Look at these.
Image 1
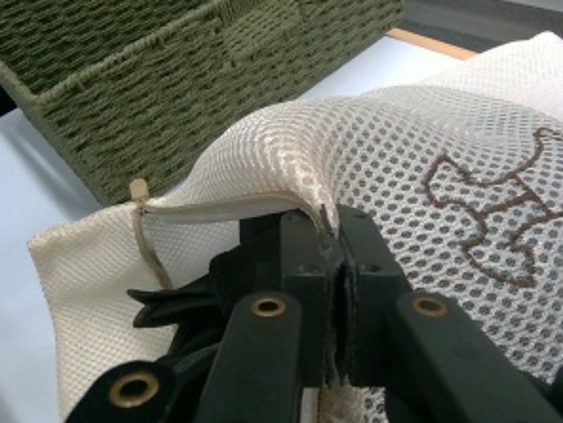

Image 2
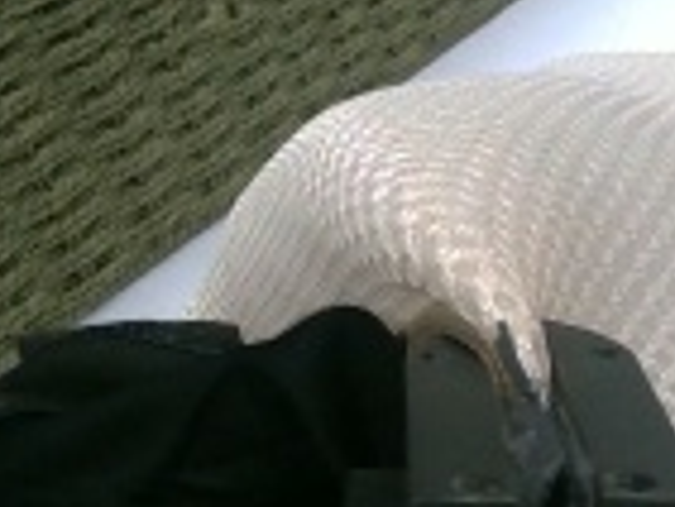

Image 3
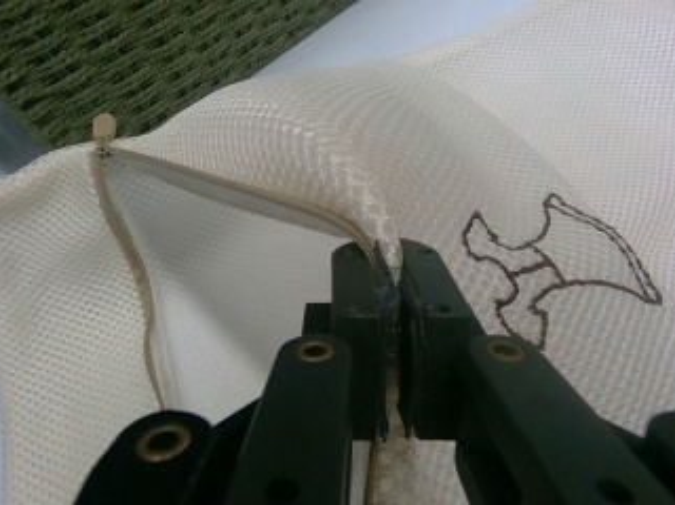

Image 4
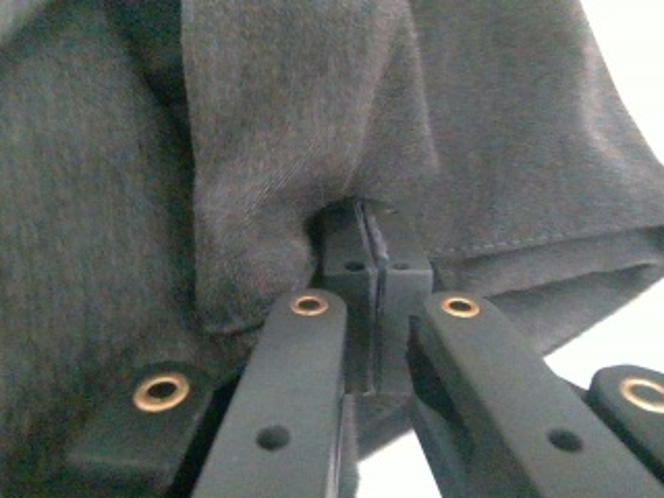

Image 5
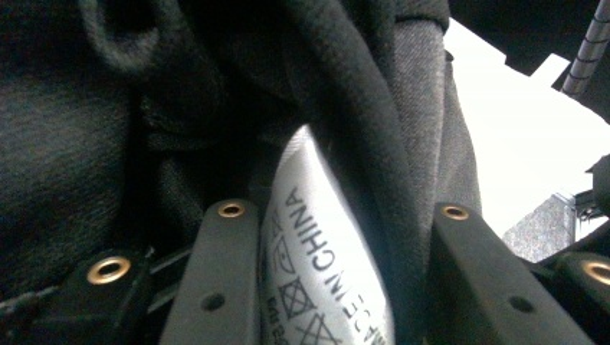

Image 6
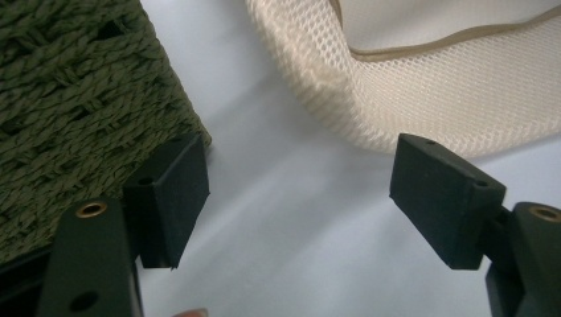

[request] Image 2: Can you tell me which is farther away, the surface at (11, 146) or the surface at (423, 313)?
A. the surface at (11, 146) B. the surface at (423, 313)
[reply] A
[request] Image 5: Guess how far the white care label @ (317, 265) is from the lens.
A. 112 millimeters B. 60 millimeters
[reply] B
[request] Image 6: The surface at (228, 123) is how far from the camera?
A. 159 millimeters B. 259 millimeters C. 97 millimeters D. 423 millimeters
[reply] A
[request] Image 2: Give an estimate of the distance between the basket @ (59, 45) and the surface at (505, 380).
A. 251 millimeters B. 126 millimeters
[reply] A
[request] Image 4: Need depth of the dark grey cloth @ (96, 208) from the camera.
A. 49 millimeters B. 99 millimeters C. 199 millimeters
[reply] B
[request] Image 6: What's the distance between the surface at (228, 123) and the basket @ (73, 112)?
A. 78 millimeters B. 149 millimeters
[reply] A
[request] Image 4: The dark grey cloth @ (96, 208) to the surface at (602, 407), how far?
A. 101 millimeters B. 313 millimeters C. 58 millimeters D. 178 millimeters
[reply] A
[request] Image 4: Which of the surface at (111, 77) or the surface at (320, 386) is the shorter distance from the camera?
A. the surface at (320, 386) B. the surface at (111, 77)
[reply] A
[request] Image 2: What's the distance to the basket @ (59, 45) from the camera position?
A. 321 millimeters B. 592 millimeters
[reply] A
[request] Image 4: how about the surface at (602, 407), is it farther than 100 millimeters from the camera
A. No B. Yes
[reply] A
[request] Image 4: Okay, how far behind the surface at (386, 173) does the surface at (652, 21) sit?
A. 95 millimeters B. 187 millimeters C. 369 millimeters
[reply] A
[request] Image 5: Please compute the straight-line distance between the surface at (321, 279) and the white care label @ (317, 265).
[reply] 3 millimeters.
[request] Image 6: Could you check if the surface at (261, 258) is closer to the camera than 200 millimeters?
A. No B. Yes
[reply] B
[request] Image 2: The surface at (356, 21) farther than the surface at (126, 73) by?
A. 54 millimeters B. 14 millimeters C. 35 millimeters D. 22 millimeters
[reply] A
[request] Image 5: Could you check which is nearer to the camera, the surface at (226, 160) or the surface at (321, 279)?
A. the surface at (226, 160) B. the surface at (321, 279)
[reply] B
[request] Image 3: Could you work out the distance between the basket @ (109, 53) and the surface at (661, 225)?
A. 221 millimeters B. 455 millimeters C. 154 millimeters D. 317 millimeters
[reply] D
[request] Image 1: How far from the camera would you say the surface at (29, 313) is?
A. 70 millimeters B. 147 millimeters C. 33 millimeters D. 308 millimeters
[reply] D
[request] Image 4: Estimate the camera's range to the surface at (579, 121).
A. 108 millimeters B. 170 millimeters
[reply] B
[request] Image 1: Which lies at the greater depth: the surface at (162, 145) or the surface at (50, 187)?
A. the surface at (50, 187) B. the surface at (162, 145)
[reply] A
